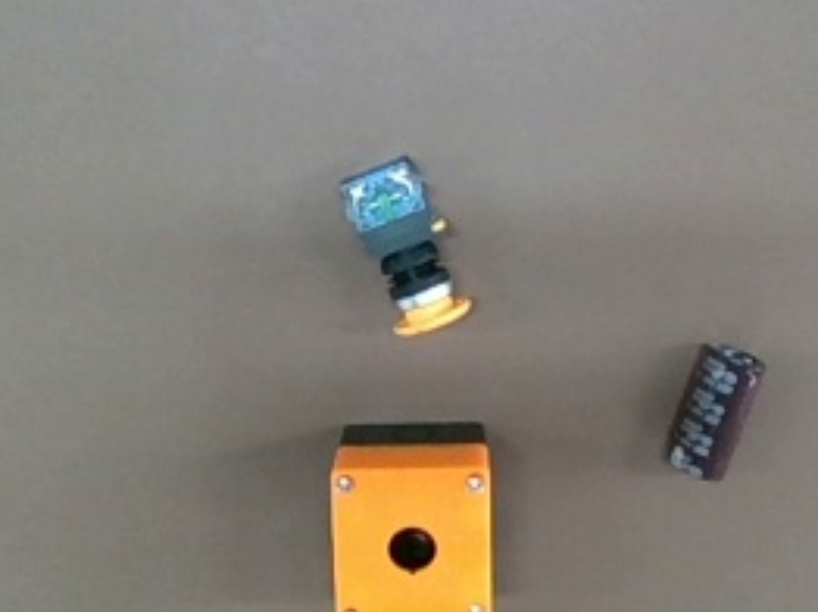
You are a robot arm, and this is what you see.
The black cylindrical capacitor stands 25 mm high.
